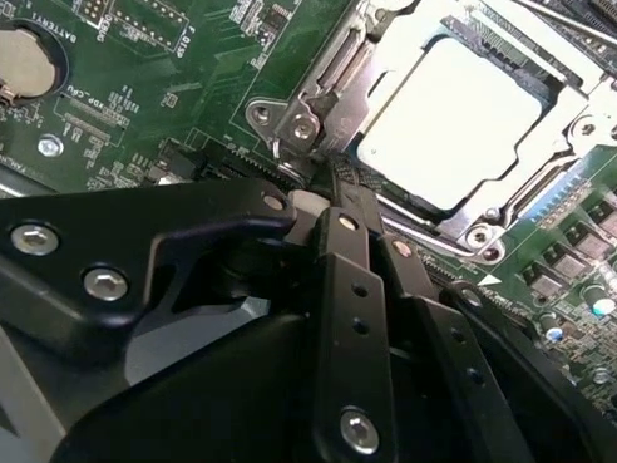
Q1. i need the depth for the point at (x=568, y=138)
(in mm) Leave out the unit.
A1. 146

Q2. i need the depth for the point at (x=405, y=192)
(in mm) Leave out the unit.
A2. 160

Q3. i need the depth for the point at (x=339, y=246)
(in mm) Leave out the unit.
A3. 107

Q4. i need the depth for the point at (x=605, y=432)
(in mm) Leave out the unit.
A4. 89

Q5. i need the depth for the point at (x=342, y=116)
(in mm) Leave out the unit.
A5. 143

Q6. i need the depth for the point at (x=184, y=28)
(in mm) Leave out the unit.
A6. 138

